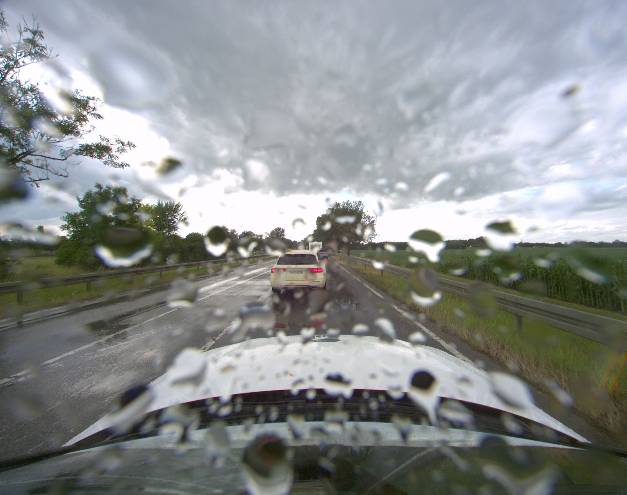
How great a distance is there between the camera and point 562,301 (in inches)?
369

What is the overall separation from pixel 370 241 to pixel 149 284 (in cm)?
3654

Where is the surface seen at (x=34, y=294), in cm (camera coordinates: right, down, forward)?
(-1005, 169, 831)

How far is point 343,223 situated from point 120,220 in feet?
119

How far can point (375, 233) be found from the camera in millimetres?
43674

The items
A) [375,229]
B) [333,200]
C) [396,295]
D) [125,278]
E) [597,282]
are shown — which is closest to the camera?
[396,295]

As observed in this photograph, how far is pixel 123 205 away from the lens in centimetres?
2615

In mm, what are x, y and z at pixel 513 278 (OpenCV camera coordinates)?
(10908, 1801, 13098)

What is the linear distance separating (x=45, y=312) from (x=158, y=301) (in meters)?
2.43

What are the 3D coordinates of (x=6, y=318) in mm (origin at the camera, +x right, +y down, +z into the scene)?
(-7551, 1747, 5695)

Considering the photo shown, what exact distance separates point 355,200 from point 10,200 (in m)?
43.1

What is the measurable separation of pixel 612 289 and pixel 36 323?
19151mm

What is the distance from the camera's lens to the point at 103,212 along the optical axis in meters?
25.4

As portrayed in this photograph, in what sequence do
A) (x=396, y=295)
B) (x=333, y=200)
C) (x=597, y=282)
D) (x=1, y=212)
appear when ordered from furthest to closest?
(x=333, y=200)
(x=1, y=212)
(x=597, y=282)
(x=396, y=295)

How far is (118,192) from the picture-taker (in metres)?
25.8

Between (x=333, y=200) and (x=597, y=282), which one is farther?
(x=333, y=200)

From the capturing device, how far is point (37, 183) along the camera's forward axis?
10732mm

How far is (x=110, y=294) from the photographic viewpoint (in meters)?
8.47

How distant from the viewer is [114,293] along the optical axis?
8665 mm

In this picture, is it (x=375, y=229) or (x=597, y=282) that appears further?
(x=375, y=229)

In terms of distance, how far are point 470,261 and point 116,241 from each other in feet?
118

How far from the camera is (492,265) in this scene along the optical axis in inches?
578
